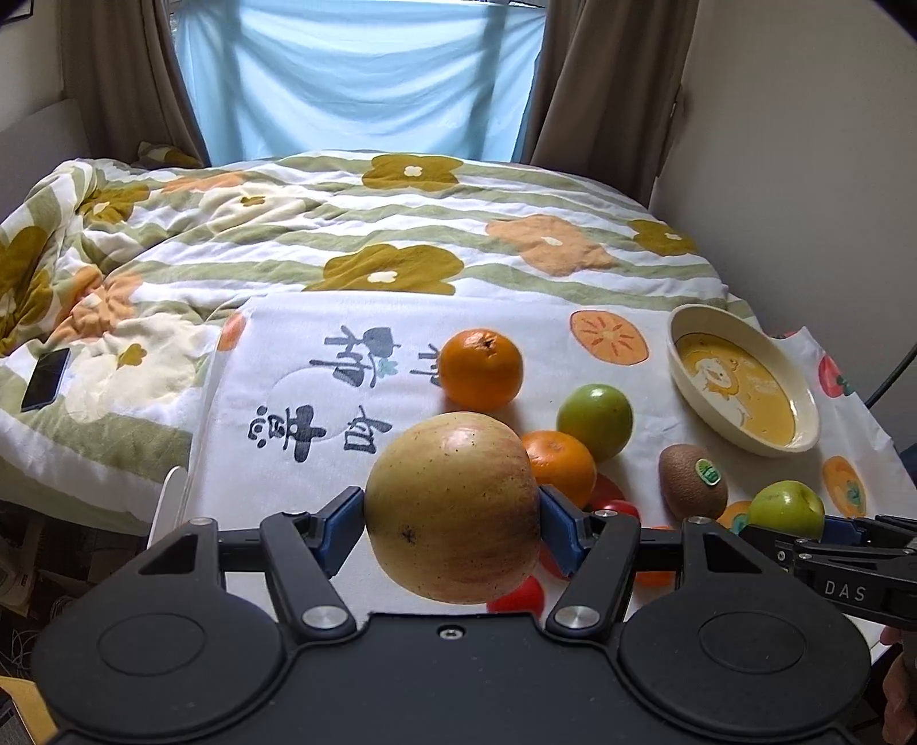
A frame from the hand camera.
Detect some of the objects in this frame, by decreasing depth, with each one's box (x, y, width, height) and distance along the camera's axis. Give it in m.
1. brown curtain: [523, 0, 175, 205], 1.102 m
2. blue curtain: [175, 0, 369, 164], 1.085 m
3. floral striped blanket: [0, 150, 751, 383], 0.664 m
4. white bowl: [668, 304, 152, 153], 0.398 m
5. orange fruit: [570, 310, 79, 56], 0.394 m
6. orange fruit: [438, 328, 85, 85], 0.282 m
7. brown kiwi: [659, 444, 69, 76], 0.248 m
8. orange fruit: [522, 430, 75, 78], 0.237 m

